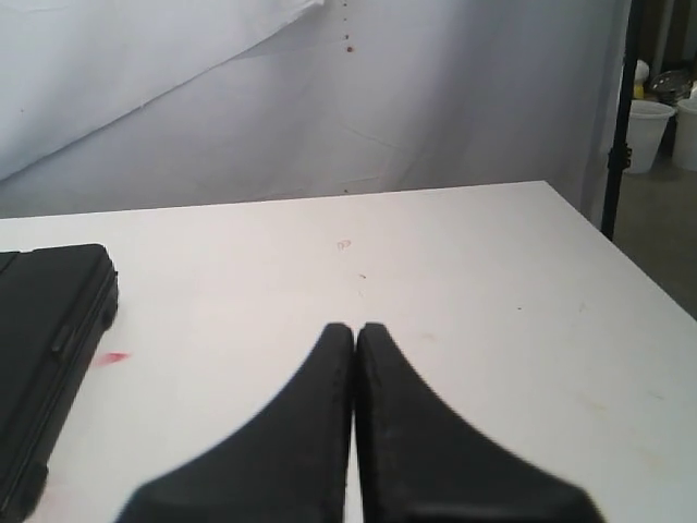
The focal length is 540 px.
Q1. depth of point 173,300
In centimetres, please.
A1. About 51.4 centimetres.

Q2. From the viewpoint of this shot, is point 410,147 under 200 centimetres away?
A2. Yes.

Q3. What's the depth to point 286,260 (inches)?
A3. About 22.6 inches.

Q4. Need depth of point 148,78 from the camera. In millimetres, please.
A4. About 900 millimetres.

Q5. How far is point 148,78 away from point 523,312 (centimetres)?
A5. About 72.4 centimetres.

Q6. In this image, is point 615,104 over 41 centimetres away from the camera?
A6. Yes.

